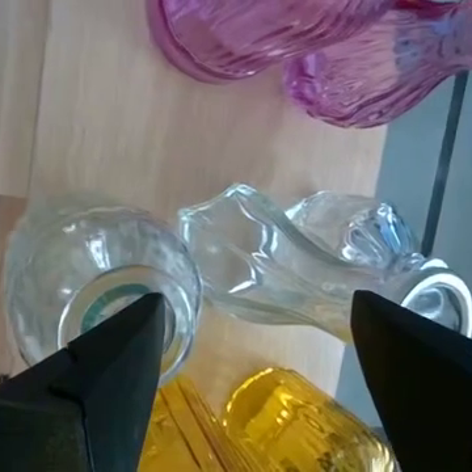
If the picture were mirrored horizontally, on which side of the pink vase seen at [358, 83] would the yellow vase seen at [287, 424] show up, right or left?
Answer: Right.
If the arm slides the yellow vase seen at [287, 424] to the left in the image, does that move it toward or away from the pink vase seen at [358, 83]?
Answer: Away from.
